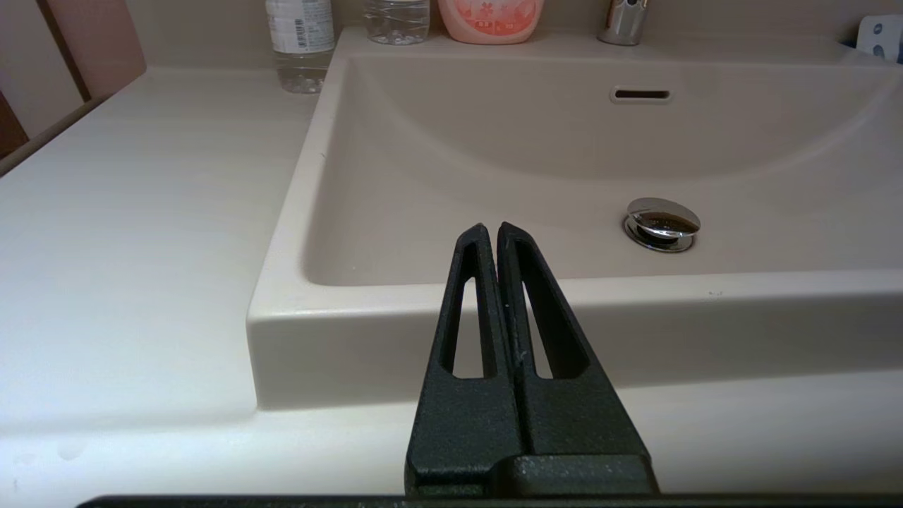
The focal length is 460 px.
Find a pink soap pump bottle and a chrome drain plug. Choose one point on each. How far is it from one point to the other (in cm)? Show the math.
Pink soap pump bottle: at (484, 22), depth ~ 44.4 cm
Chrome drain plug: at (663, 224), depth ~ 41.2 cm
Difference in the image plane ~ 25.4 cm
Depth difference = 44.4 - 41.2 = 3.2 cm
Distance = sqrt(difference in the image plane**2 + depth difference**2) = sqrt(25.4**2 + 3.2**2) = 25.6 cm
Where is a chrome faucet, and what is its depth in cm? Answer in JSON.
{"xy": [628, 23], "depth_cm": 47.6}
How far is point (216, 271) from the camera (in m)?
0.261
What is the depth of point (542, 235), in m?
0.401
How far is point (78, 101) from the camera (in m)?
0.516
